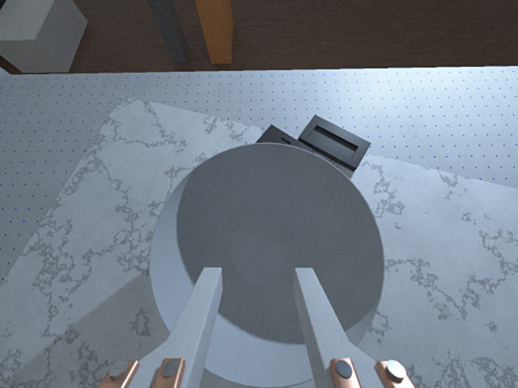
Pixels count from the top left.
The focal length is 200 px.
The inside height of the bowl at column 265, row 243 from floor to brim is 10.2 cm.
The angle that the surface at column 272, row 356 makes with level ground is 76 deg.
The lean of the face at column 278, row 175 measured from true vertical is 27 deg.
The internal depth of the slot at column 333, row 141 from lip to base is 0.5 cm.
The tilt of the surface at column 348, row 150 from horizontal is 1 deg.
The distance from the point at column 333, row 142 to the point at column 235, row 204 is 19.0 cm.
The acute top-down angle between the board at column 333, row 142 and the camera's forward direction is 54 deg.
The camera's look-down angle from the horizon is 72 deg.
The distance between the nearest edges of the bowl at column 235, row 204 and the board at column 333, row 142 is 9.3 cm.
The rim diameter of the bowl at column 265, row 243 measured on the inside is 20.8 cm.
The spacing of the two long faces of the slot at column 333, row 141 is 2.7 cm.
